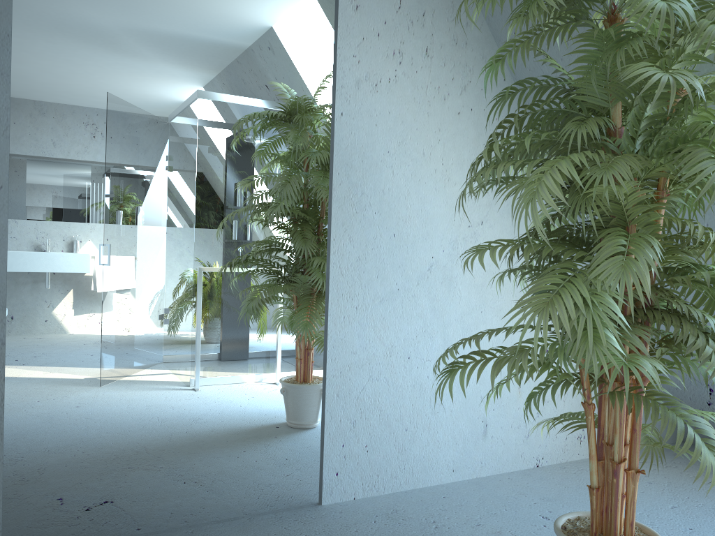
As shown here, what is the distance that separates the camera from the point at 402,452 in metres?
2.61

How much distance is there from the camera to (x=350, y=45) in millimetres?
2422

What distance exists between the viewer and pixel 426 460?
2.67m

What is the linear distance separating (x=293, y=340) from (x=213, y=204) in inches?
23.5

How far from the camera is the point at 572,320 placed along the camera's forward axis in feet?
4.31

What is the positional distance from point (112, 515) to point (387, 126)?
5.75 ft

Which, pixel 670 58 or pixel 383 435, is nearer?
pixel 670 58

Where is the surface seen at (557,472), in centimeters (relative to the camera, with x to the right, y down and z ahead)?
(94, 96, 292)

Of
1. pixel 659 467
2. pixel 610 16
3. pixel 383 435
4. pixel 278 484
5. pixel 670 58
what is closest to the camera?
pixel 670 58

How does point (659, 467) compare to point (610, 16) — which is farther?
point (659, 467)

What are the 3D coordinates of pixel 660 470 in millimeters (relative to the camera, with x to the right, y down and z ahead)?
(1460, 978, 2986)

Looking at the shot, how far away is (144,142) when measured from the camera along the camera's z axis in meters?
2.09

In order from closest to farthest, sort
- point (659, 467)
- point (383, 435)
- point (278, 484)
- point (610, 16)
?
point (610, 16) < point (278, 484) < point (383, 435) < point (659, 467)

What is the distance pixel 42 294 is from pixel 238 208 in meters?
0.70

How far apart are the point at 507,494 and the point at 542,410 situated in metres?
0.52

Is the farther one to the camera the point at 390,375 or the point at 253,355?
the point at 390,375

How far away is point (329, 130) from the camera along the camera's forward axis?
95.0 inches

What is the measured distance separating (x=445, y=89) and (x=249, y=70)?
86cm

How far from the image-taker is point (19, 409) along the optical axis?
195 centimetres

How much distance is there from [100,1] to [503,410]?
7.56ft

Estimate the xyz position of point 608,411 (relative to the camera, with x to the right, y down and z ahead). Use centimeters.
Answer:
(68, 39, 168)

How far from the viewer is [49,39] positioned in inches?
76.7

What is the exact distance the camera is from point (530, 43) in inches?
71.4
